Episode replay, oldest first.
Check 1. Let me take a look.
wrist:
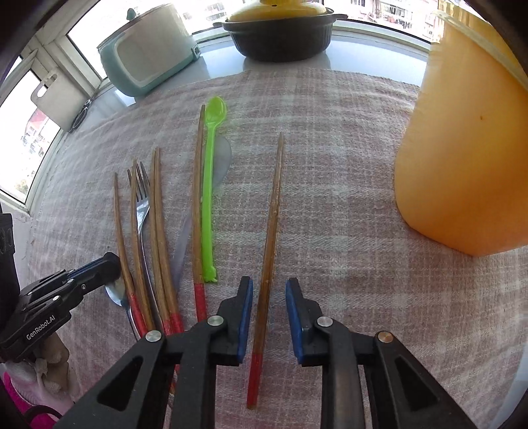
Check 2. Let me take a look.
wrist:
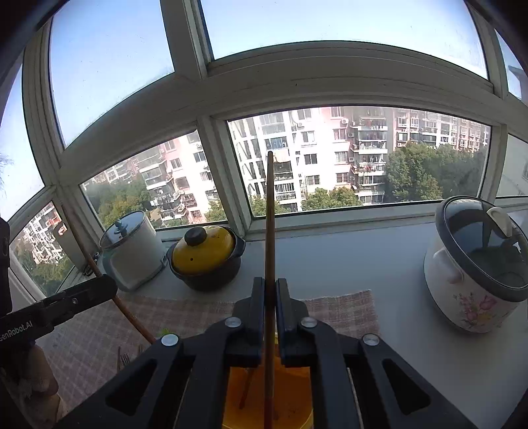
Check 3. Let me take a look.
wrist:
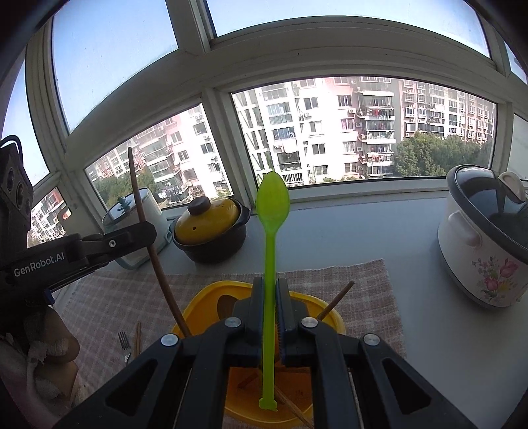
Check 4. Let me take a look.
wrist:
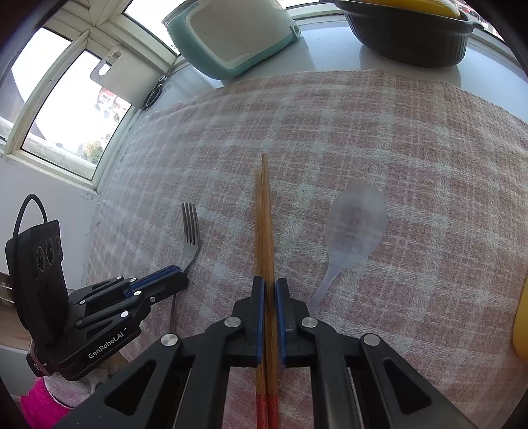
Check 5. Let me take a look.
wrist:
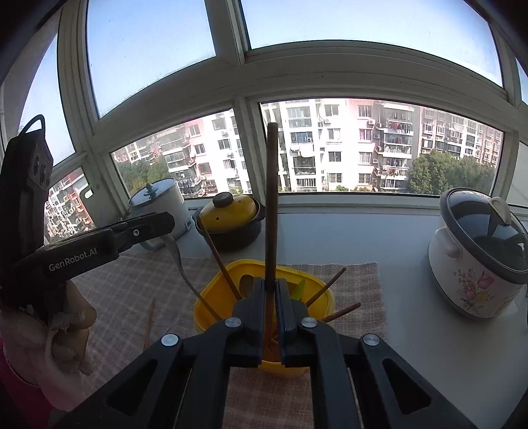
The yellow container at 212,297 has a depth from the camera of 23.6 cm.
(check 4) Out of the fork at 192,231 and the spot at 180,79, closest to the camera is the fork at 192,231.
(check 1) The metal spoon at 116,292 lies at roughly 14.1 cm from the camera.
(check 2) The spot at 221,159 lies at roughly 45.0 cm from the camera.
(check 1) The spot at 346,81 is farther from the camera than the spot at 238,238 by 3.6 cm.
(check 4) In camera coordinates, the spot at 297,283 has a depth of 12.9 cm.
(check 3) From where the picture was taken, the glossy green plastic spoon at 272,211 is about 13.6 cm away.
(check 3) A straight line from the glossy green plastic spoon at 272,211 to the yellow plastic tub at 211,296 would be 11.8 cm long.
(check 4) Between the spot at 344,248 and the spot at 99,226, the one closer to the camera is the spot at 344,248.
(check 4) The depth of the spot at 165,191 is 23.1 cm.
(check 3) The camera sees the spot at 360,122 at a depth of 40.0 cm.
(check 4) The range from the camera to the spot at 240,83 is 22.3 cm.
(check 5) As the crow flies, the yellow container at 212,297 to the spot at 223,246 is 23.7 cm.
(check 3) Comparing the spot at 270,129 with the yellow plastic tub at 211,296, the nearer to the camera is the yellow plastic tub at 211,296.
